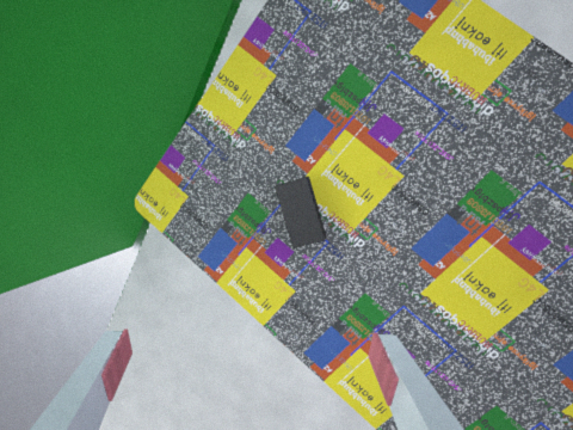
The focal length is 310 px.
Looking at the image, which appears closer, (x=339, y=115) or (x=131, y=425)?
(x=339, y=115)

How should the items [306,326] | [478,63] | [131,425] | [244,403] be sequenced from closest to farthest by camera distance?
[478,63]
[306,326]
[244,403]
[131,425]

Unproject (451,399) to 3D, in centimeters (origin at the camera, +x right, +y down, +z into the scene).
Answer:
(19.2, 21.7, 39.6)

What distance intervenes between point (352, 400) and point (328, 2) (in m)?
0.479

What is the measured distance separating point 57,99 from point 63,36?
112mm

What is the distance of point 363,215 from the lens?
38.4 cm

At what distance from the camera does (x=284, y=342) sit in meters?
0.419

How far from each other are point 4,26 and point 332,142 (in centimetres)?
50.6

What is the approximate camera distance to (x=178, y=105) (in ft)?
3.112

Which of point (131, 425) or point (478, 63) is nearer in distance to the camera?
point (478, 63)

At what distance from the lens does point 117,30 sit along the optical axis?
608 mm

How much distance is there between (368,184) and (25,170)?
2.054 ft

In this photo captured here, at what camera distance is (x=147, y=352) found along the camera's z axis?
455mm

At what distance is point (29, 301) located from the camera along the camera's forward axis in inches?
48.02

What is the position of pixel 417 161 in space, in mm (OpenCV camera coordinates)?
(143, -59, 368)

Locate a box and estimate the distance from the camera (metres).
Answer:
[301, 212], 0.355 metres

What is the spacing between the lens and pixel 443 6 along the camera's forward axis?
1.134ft

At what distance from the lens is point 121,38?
2.053ft
